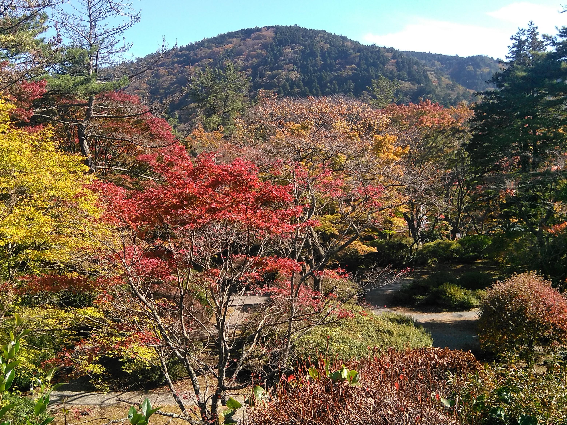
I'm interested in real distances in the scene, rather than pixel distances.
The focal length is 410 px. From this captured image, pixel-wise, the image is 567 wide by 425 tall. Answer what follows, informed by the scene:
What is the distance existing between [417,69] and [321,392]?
59406mm

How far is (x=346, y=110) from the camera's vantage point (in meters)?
24.1

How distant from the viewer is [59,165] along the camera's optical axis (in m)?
10.7

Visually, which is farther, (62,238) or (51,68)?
(51,68)

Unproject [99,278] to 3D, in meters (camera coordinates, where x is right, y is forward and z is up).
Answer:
(-3.34, 7.29, -1.20)

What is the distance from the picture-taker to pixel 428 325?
40.2 ft

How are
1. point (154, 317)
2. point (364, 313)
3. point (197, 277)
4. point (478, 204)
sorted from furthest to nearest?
1. point (478, 204)
2. point (364, 313)
3. point (197, 277)
4. point (154, 317)

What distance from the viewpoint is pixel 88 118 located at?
15.5 meters

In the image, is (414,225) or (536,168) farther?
(414,225)

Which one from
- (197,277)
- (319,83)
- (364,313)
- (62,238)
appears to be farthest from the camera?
(319,83)

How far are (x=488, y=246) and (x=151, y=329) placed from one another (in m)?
13.8

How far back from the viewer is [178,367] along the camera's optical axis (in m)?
9.51

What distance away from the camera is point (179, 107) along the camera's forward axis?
44.2m

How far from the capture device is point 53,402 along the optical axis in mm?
8334

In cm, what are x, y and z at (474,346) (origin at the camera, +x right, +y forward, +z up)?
(448, 990, -314)

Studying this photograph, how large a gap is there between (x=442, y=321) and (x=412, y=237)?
1035 cm

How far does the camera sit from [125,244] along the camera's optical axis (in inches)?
295

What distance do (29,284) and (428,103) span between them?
2785 centimetres

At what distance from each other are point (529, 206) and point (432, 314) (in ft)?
20.6

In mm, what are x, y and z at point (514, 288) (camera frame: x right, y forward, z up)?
(4511, 8323, -1492)

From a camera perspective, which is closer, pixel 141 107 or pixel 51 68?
pixel 51 68

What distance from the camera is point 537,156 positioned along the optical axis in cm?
1720

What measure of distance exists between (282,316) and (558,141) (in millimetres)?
14483
